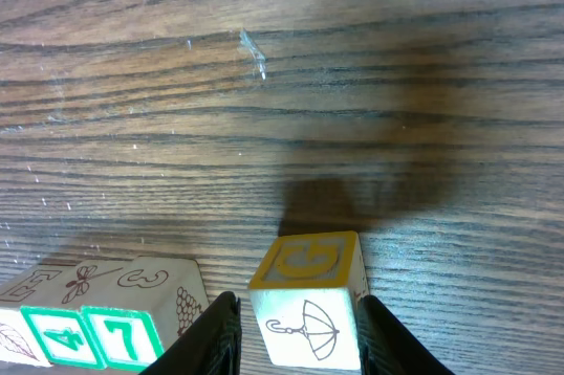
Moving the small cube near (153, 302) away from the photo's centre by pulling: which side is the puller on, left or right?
left
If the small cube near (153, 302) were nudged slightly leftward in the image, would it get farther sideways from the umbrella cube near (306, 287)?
yes
